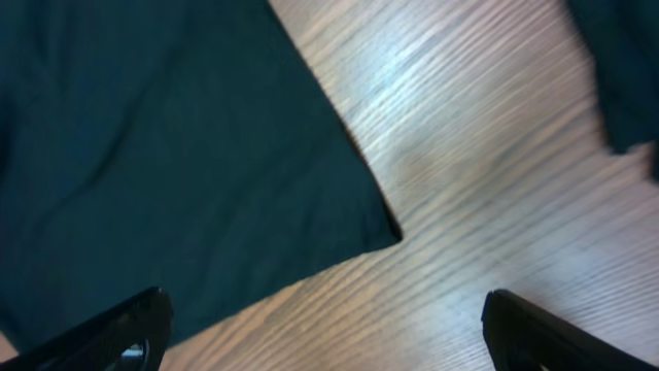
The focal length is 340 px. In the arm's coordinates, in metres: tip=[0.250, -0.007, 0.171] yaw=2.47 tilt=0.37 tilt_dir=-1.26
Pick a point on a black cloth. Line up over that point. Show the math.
Black cloth: pixel (188, 186)
Going straight down, the gripper lands at: (398, 179)
Error right in the image ≈ -0.205 m
Error up in the image ≈ -0.022 m
Image right, in the arm's axes = (cos(yaw), sin(yaw)) = (cos(2.47), sin(2.47)) = (-0.783, 0.622)
Image up, in the arm's axes = (-sin(yaw), cos(yaw)) = (-0.622, -0.783)
Move = error right · image right + error up · image up = -0.205 · (-0.783, 0.622) + (-0.022) · (-0.622, -0.783) = (0.174, -0.110) m
Goal = tip + move = (0.250, -0.007) + (0.174, -0.110) = (0.424, -0.117) m
Length of the move = √(0.174² + (-0.110)²) = 0.206 m
Lined up before moving (within 0.02 m)? 0.206 ≥ 0.02, so no
